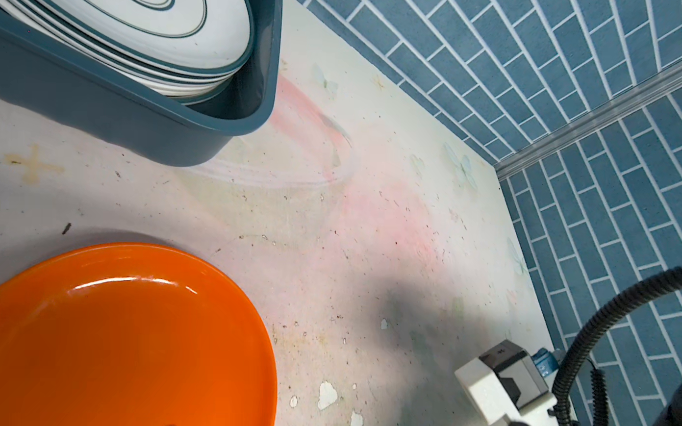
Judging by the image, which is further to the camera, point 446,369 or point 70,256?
point 446,369

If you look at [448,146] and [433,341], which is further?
[448,146]

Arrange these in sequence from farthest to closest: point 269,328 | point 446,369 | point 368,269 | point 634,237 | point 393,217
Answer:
point 634,237, point 393,217, point 446,369, point 368,269, point 269,328

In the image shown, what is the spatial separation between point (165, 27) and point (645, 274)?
86.6cm

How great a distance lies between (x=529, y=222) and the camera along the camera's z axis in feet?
2.739

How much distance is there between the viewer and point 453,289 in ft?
1.491

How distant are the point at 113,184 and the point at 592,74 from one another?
2.746 feet

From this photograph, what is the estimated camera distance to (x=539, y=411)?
0.180 meters

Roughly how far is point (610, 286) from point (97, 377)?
0.868 metres

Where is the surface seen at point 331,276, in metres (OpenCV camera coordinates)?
(-0.010, 0.057, 0.302)

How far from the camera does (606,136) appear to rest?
76.7 cm

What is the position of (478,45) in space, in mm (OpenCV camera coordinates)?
(236, -264, 596)

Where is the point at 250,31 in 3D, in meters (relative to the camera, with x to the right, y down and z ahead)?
(-0.075, -0.138, 0.288)

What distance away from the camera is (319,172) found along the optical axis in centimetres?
35.2

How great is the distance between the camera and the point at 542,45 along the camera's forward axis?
2.004 ft

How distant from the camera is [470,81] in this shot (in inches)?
25.86

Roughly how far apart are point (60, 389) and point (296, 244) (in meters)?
0.177

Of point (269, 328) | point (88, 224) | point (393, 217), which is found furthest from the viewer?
point (393, 217)

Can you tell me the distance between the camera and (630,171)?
0.716 m

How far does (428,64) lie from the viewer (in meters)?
0.616

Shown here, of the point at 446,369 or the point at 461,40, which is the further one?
the point at 461,40

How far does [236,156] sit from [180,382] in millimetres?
169

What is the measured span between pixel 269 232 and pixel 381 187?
0.641 feet
